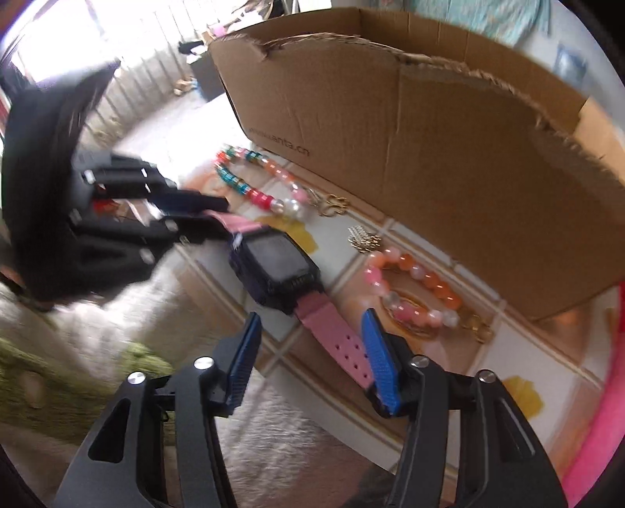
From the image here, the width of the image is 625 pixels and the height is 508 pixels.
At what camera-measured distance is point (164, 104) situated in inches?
64.34

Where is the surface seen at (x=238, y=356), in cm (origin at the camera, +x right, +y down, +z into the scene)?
(-2.4, 3.4, 7.4)

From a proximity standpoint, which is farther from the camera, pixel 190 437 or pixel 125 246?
pixel 125 246

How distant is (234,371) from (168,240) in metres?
0.093

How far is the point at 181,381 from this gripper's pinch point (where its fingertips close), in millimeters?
82

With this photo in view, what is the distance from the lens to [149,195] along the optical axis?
0.125 metres

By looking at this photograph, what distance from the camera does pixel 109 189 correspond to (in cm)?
10.4

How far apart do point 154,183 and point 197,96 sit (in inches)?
79.09

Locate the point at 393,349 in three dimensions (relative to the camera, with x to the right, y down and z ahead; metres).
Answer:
(0.030, 0.033, 0.079)

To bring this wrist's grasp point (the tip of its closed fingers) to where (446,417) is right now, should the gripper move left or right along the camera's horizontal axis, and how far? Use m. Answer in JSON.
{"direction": "right", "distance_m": 0.035}

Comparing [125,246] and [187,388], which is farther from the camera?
[125,246]

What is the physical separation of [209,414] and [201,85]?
1620 millimetres

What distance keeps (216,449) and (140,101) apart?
8.860ft

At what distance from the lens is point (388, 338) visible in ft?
0.276

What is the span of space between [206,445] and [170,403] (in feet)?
0.081

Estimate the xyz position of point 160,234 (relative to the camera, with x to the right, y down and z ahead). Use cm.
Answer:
(-8.5, -1.3, 11.7)

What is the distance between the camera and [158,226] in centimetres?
11.8

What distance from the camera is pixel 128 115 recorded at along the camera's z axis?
150.9 centimetres

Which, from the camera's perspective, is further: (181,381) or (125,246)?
(125,246)

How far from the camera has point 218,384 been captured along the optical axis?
62mm

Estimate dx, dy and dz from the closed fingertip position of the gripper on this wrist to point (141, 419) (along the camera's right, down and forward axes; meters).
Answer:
(-0.045, 0.006, -0.090)

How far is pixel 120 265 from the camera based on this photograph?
0.301 ft

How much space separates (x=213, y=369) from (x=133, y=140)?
7.231ft

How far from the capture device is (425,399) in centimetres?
5.3
